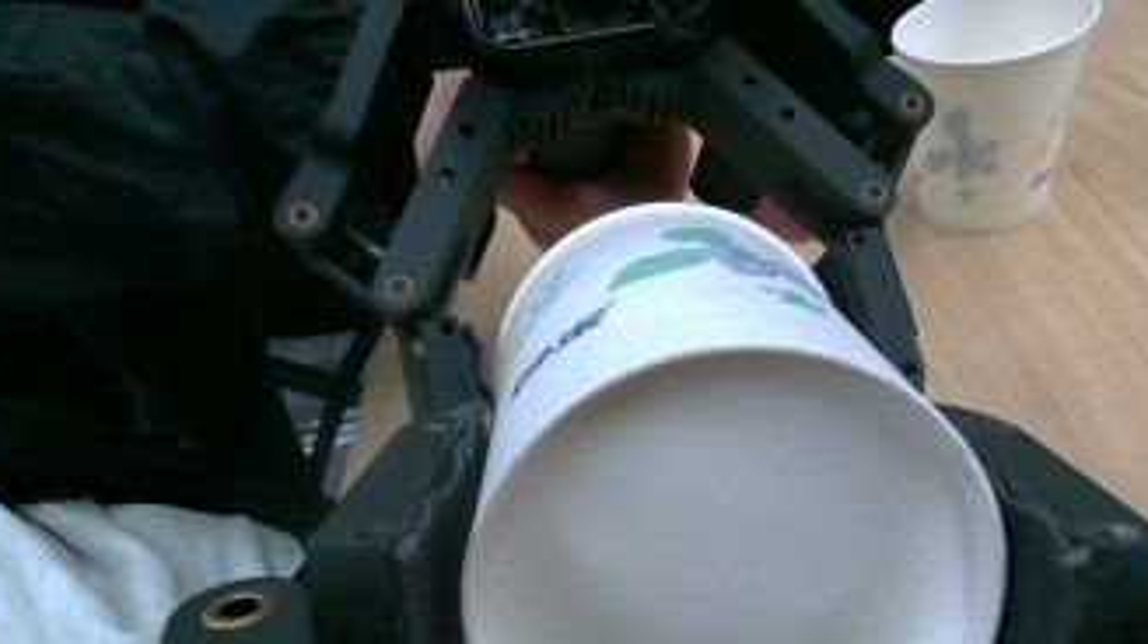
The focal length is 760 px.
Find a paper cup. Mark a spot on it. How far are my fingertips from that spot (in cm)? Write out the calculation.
Where the fingertips would meet: at (699, 463), depth: about 11.2 cm
Paper cup: at (736, 565), depth: about 7.5 cm
Forward = object depth - fingertip depth = 7.5 - 11.2 = -3.7 cm
Right of the fingertips: about 0.1 cm
Down from the fingertips: about 0.8 cm
Total distance = sqrt(forward^2 + right^2 + down^2) = sqrt((-3.7)^2 + 0.1^2 + 0.8^2) = 3.8 cm
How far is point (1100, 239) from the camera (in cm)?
30.6
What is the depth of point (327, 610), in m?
0.069
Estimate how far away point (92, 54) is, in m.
0.252
